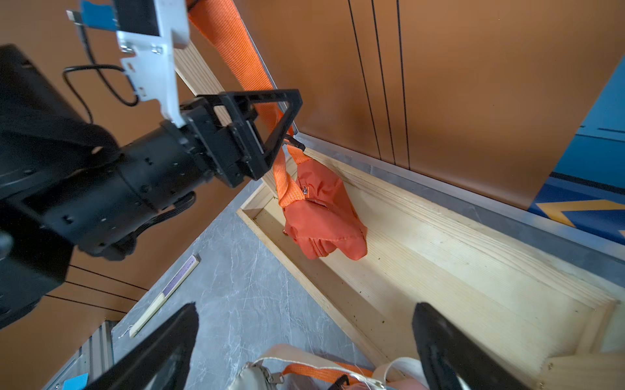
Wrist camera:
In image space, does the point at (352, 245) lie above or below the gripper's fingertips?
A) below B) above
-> B
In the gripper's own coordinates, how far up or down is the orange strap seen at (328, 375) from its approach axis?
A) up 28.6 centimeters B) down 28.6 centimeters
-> B
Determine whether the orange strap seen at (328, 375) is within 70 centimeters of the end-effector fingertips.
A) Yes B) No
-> A
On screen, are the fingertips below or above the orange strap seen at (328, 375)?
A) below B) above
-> B
